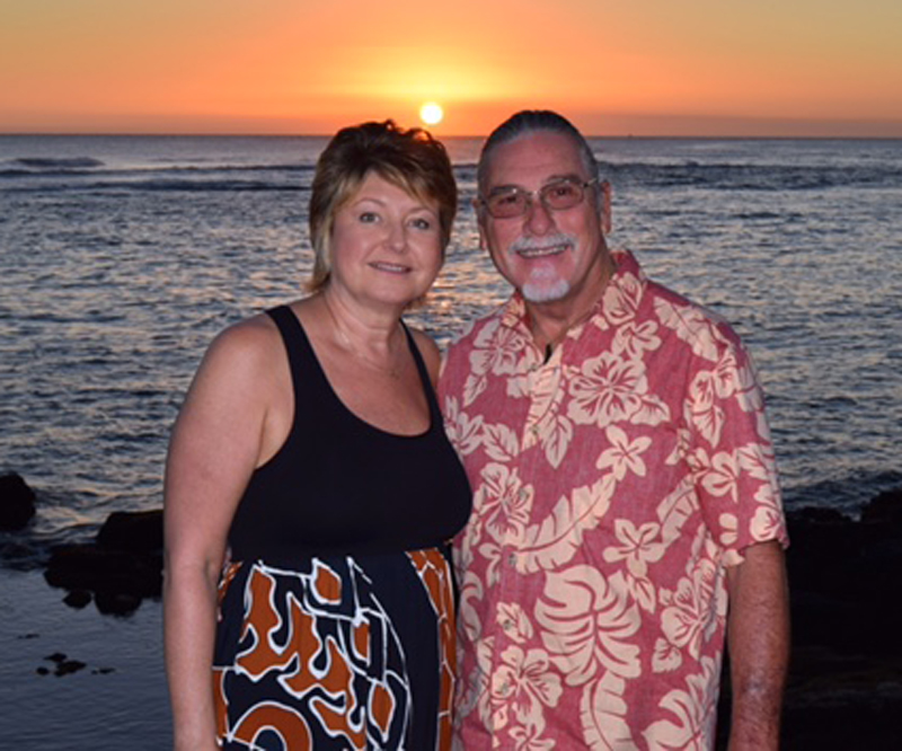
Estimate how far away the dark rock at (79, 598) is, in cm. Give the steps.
Edge pixels: (62, 599), (92, 599)
True span ~ 22.6 cm
Span in the image = 92 - 62 = 30 px
Focal length ~ 1320 px
Depth = focal length * true span / span in the image = 1320 * 22.6 / 30 = 994.4 cm
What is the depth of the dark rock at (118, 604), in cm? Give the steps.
Edge pixels: (94, 601), (141, 603)
True span ~ 36.0 cm
Span in the image = sqrt((141 - 94)**2 + (603 - 601)**2) = 47 px
Depth = focal length * true span / span in the image = 1320 * 36.0 / 47 = 1011.1 cm
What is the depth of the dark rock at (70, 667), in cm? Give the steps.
Edge pixels: (53, 672), (86, 664)
True span ~ 22.4 cm
Span in the image = sqrt((86 - 53)**2 + (672 - 664)**2) = 34 px
Depth = focal length * true span / span in the image = 1320 * 22.4 / 34 = 869.6 cm
